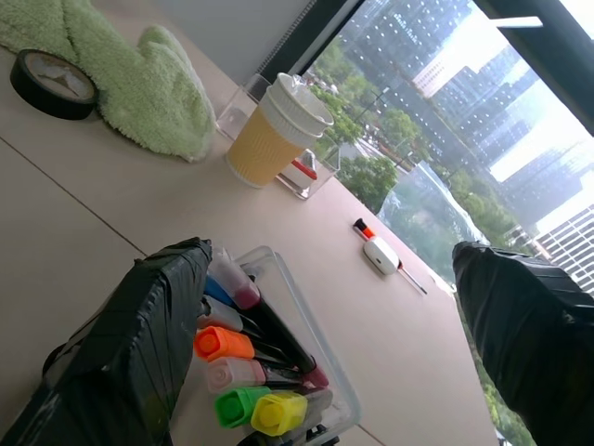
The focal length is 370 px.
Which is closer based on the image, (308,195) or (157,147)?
(157,147)

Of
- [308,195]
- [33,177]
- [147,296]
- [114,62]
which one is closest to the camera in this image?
[147,296]

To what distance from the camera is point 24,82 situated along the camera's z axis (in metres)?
0.236

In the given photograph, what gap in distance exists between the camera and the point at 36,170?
22.1cm

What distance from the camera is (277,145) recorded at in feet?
1.232

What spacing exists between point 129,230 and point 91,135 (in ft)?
0.311

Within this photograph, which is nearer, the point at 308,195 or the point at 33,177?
the point at 33,177

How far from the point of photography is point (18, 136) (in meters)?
0.228

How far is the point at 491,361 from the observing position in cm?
8.0

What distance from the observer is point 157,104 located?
0.298 meters

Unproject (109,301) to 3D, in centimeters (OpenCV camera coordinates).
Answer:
(-3.2, 1.4, 6.4)

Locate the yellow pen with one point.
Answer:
(277, 413)

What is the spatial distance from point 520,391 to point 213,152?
1.220ft

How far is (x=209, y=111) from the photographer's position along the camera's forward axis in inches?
13.93

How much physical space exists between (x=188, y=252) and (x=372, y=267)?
0.448m

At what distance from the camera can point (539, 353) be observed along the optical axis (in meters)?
0.066

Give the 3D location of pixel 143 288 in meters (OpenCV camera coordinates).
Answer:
(-0.027, 0.012, 0.067)

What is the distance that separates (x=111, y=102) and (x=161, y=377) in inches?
10.86
